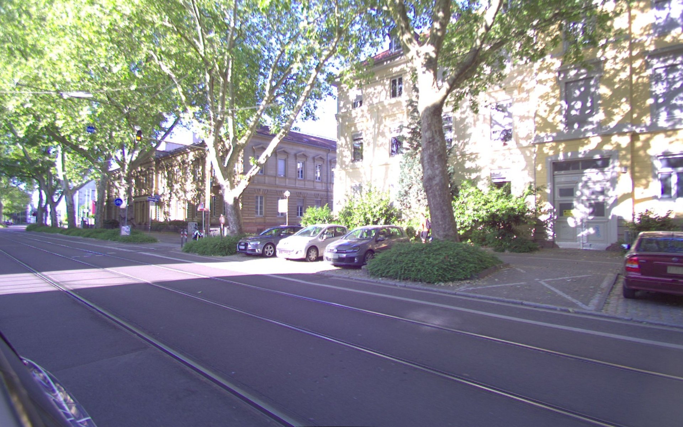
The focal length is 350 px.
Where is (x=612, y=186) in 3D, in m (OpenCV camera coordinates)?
(12.65, -1.15, 16.24)

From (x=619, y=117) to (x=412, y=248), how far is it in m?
12.9

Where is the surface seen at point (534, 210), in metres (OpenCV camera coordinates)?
(9.45, -0.08, 16.87)

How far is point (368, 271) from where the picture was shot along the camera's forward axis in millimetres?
10867

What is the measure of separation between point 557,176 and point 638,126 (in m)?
3.76

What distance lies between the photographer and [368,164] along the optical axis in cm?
2621

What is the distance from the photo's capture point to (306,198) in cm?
4155

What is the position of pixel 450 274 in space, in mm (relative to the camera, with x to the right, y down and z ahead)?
(3102, 1639, 9611)

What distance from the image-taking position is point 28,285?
330 inches

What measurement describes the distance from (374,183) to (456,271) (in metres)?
16.4

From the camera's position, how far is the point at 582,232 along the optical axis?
17.1 m

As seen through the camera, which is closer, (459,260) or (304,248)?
(459,260)

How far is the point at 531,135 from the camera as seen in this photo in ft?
62.6

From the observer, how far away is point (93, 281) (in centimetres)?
902

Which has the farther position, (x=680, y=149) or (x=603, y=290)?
(x=680, y=149)

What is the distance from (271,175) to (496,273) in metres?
30.7

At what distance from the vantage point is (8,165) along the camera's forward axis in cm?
5301

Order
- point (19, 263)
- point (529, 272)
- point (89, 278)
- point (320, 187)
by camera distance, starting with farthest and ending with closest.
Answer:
point (320, 187), point (19, 263), point (529, 272), point (89, 278)

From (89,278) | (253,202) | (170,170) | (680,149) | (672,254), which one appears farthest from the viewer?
(170,170)

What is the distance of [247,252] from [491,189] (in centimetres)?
1416

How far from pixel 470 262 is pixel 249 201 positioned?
29.3 metres

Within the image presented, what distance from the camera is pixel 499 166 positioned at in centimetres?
2005

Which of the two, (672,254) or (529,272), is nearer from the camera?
(672,254)
